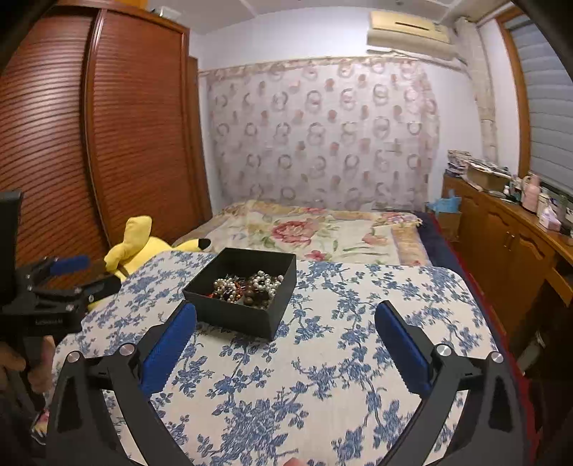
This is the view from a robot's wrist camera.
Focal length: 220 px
From the camera, how far is the spot at pixel [423, 242] (inches)? Tell me briefly. It's roughly 39.6 inches from the lens.
What depth does the camera see the spot at pixel [164, 109] at (inches)? Tell me briefly. 37.0 inches from the camera.
I need to know if the spot at pixel [450, 217] is closer than 100 inches to the camera. True or false? true
How far is the spot at pixel [339, 171] from me, looking through this camera (inches)? Tell me briefly. Maybe 78.1 inches.
What is the distance between the camera and the spot at pixel [115, 346] (inches)? Tell me briefly. Approximately 9.2 inches.
Give me the depth of the spot at pixel [112, 300]. Measure in inches. Tell me briefly. I'd say 12.9 inches.
Estimate the true distance between the spot at pixel [450, 217] and the spot at pixel [115, 346]. Measure in inches. Tell me briefly. Just about 78.7 inches.
